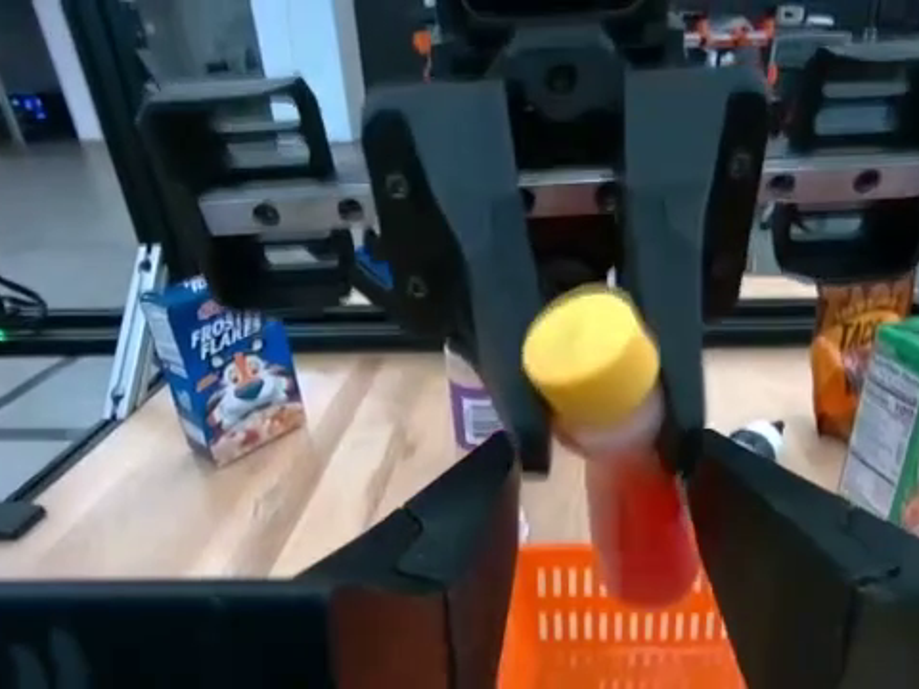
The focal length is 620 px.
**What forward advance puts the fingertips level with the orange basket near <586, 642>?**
approximately 5.0in

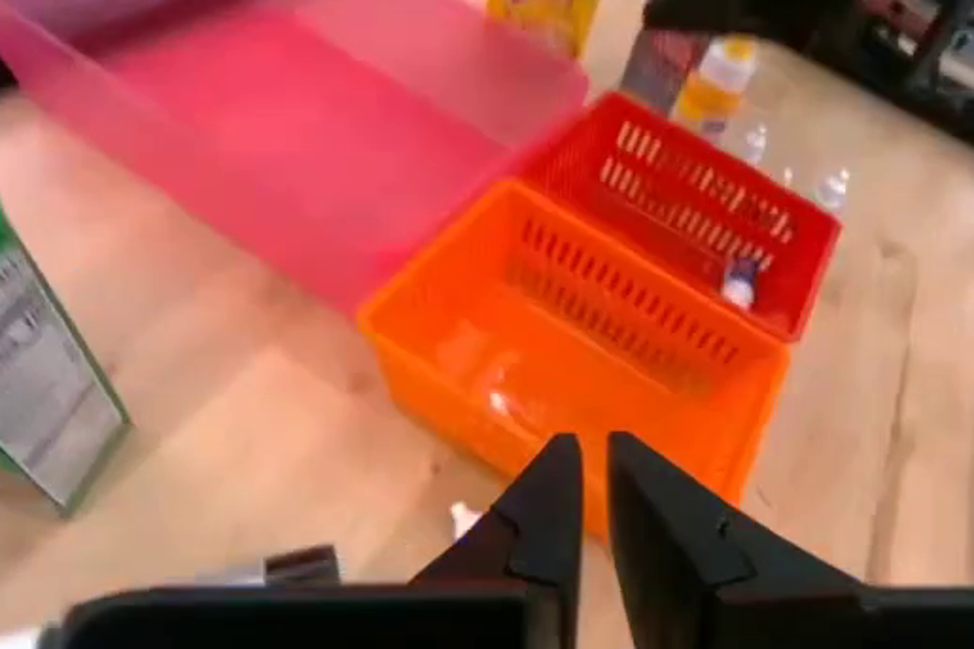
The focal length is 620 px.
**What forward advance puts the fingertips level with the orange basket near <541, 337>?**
approximately 7.5in

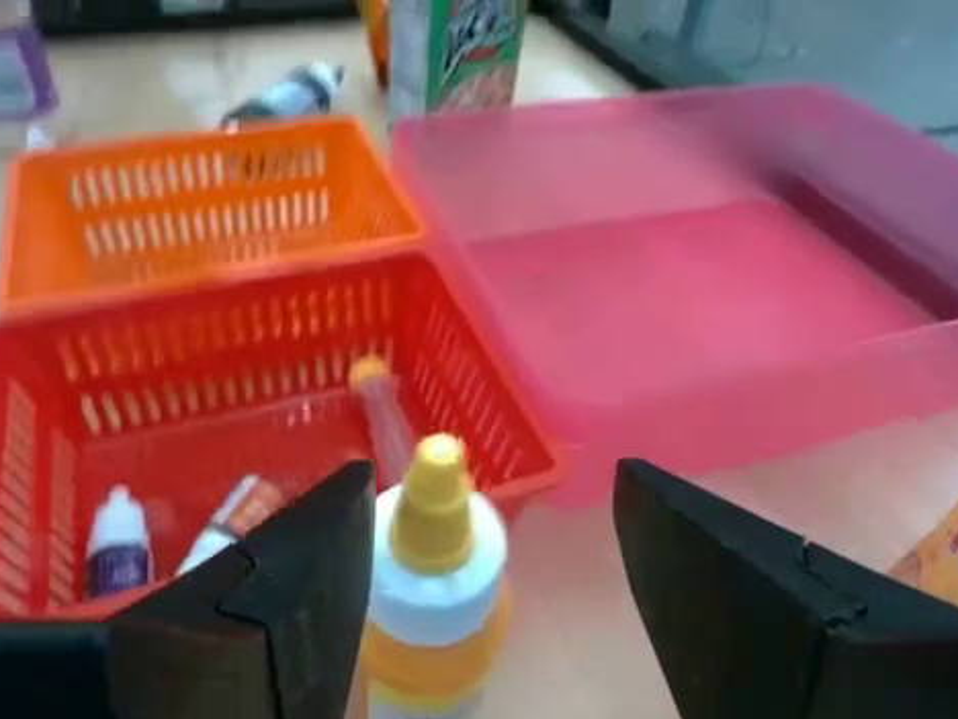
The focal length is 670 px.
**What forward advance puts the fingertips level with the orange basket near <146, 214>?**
approximately 8.8in

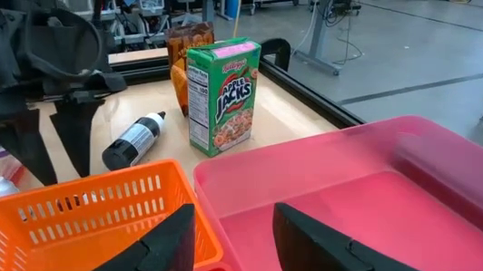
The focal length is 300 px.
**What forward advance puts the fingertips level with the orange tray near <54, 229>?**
approximately 4.8in

